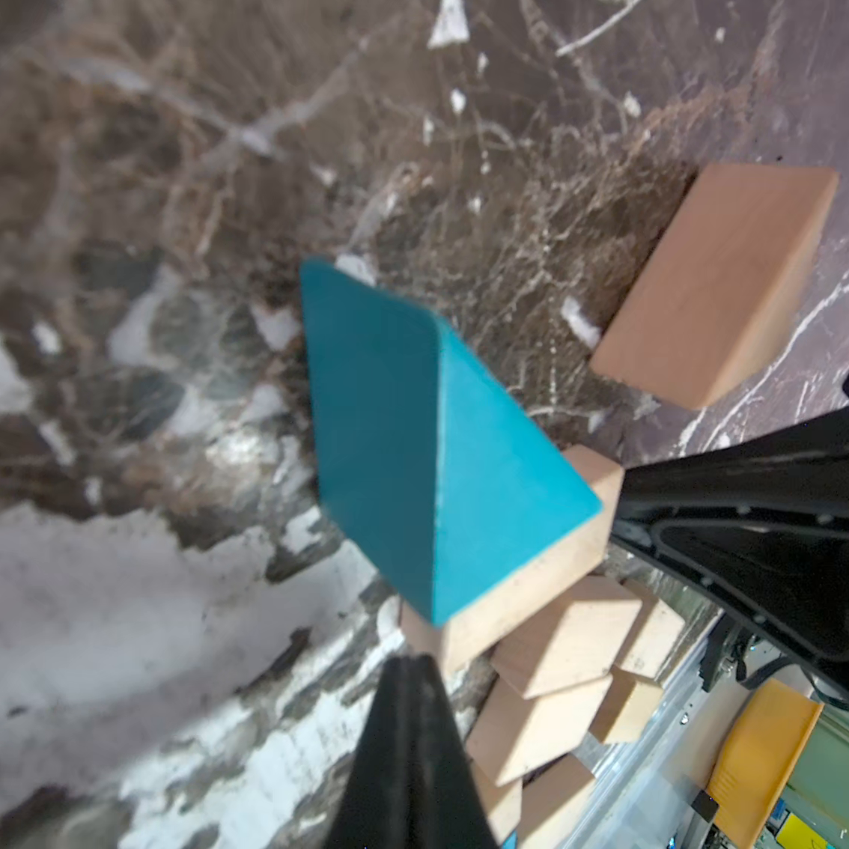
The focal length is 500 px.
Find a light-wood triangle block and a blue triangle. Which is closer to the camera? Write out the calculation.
Light-wood triangle block: pixel (700, 326), depth ≈ 11.1 cm
Blue triangle: pixel (451, 488), depth ≈ 5.7 cm
Comparison: 5.7 < 11.1
Closer to the camera: blue triangle
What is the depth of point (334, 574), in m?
0.094
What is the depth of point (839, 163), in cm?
19.5
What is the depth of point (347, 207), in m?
0.070
